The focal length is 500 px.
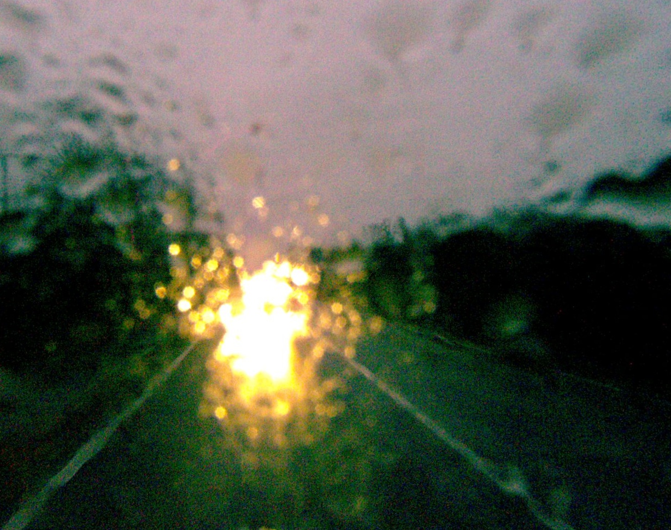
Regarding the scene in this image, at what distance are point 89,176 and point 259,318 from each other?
37666 mm

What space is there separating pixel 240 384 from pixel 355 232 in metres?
5.96

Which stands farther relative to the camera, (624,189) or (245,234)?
(624,189)

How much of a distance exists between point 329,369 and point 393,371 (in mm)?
1165

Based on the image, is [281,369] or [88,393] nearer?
[88,393]

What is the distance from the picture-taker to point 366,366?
31.5ft

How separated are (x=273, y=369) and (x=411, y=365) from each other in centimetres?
270

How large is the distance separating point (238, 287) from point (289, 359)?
54.7 m

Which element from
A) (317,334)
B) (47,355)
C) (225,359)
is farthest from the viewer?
(317,334)

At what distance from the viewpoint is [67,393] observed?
26.4 ft

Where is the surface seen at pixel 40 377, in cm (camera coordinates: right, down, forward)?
(-608, 232, 933)

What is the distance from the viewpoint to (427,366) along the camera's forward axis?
9.90m

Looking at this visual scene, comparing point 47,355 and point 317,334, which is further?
point 317,334

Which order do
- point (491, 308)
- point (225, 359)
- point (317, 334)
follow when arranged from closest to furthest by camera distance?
point (225, 359) → point (317, 334) → point (491, 308)

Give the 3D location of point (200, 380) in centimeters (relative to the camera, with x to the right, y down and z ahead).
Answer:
(-238, 203, 842)

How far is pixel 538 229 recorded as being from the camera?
38.4 meters

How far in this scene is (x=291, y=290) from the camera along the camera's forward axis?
156 ft

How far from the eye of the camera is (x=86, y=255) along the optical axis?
3200 cm

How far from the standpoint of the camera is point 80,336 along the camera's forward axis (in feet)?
50.8

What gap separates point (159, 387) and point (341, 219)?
6354 mm

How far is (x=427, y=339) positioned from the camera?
643 inches

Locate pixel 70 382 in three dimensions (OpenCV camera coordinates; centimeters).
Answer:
(-514, 229, 889)

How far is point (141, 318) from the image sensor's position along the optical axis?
924 inches
